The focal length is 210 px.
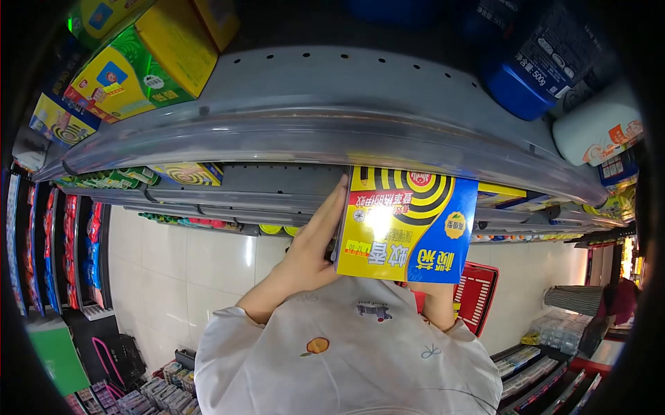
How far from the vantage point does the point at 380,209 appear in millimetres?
178

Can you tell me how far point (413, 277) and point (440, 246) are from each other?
0.039m

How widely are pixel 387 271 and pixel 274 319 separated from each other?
178 millimetres

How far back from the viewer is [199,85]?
0.103 meters

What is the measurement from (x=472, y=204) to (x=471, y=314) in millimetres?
819

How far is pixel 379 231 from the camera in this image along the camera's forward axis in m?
0.179

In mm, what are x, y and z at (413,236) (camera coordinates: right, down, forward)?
(79, 26, 180)

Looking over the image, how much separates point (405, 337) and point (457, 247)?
141 mm

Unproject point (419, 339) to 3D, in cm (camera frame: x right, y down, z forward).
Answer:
(12.4, 17.6, 22.4)

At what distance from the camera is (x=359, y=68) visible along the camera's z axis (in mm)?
111

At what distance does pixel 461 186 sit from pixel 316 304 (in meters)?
0.245

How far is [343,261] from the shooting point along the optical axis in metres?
0.178

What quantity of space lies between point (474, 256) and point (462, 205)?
150.4 centimetres

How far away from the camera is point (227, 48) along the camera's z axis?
116 millimetres

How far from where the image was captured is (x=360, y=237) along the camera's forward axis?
0.179 metres

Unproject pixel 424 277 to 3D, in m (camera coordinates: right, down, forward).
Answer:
(0.094, 0.066, 0.181)

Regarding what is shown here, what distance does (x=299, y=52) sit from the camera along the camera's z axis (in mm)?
113

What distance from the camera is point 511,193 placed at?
0.788ft
